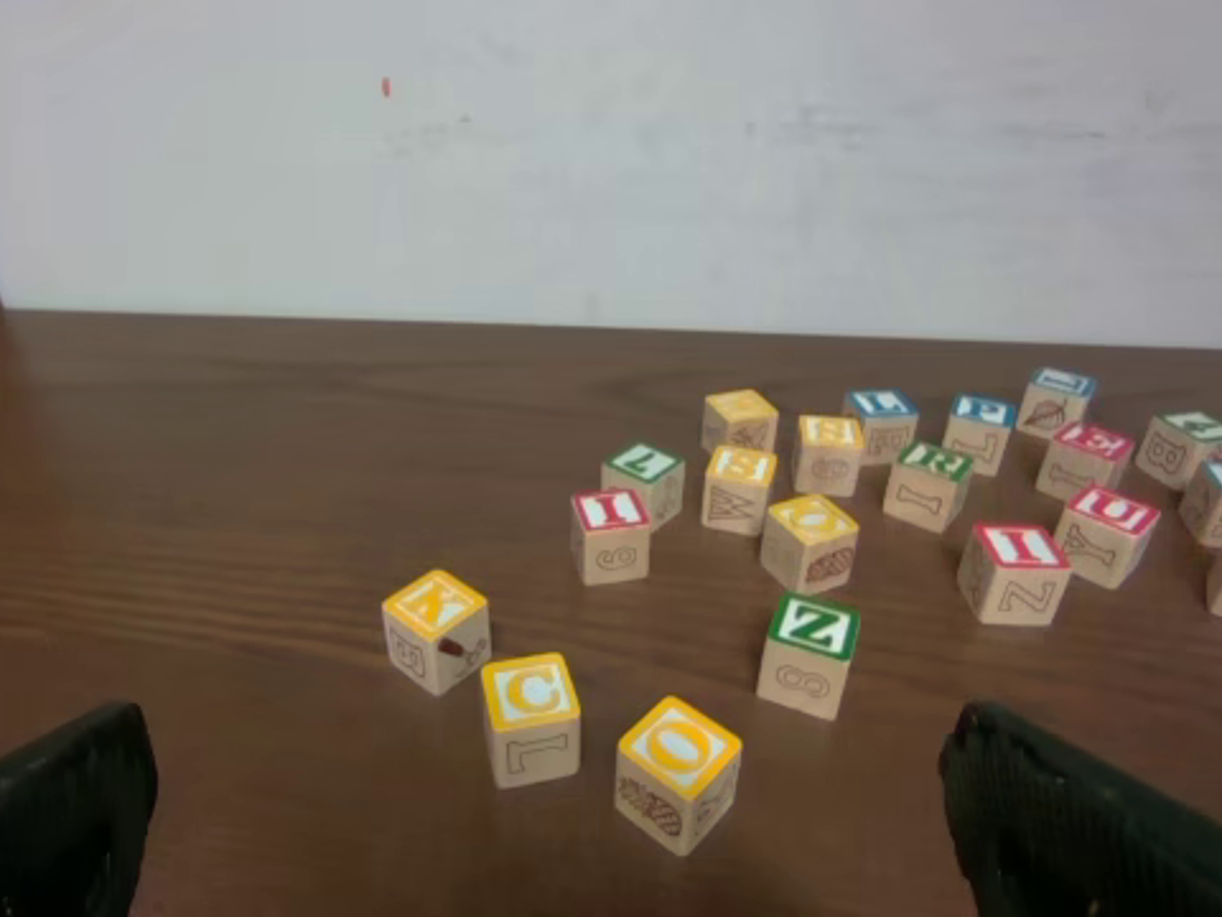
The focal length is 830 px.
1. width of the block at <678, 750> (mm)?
40 mm
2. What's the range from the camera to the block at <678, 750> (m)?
0.257 m
